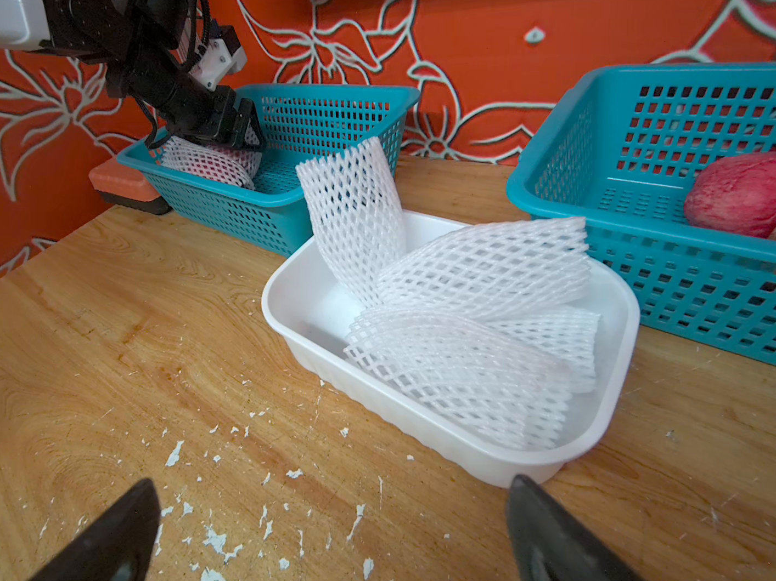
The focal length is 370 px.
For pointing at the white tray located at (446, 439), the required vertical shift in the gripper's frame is down.
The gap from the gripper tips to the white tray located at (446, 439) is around 5 inches.
